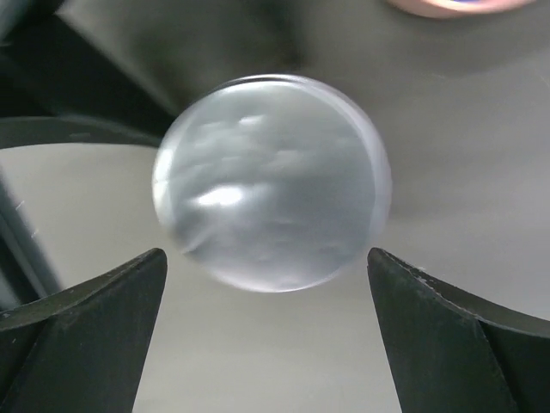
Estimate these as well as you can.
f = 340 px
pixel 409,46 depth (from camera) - 15.5 centimeters
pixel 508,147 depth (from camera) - 16.9 centimeters
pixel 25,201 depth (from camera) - 21.3 centimeters
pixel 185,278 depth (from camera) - 22.5 centimeters
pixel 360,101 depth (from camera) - 16.7 centimeters
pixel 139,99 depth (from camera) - 15.5 centimeters
